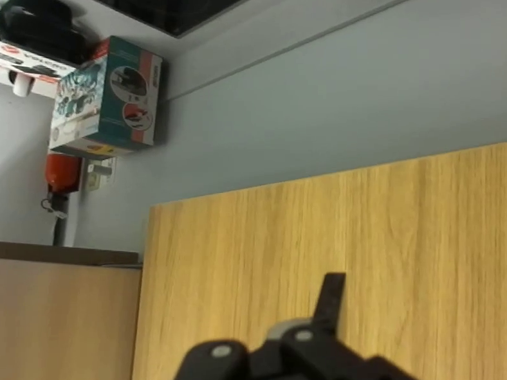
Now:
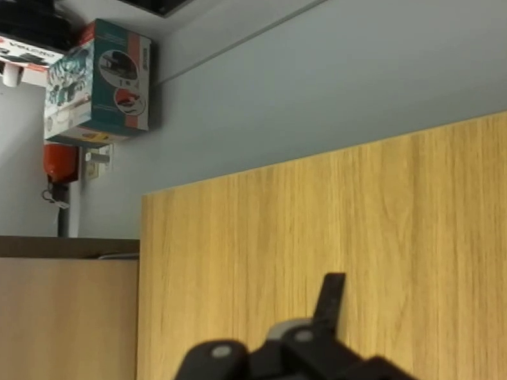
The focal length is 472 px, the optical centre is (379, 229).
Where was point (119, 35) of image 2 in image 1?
[132, 52]
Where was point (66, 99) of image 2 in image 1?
[75, 111]
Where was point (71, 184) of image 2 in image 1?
[71, 194]
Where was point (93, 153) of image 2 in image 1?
[96, 165]
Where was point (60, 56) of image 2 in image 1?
[72, 70]
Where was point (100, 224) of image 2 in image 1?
[97, 235]
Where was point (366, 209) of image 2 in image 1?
[372, 227]
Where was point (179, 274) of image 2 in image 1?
[182, 284]
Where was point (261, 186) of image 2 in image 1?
[270, 202]
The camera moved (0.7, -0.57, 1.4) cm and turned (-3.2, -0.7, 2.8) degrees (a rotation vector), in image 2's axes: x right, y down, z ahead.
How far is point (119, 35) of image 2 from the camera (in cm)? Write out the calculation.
Same point in image 1: (132, 52)
Lens distortion: small
With the camera's turn undone = (132, 52) rotated by (3.2, 0.7, -2.8) degrees = (125, 35)
Disparity in x = 125 − 119 = 6 px, too small to triangulate
Depth by eye ≈ 115.3 cm
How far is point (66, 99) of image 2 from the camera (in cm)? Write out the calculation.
Same point in image 1: (75, 111)
Lens distortion: small
With the camera's turn undone = (75, 111) rotated by (3.2, 0.7, -2.8) degrees = (73, 99)
Disparity in x = 73 − 66 = 7 px, too small to triangulate
Depth by eye ≈ 118.6 cm
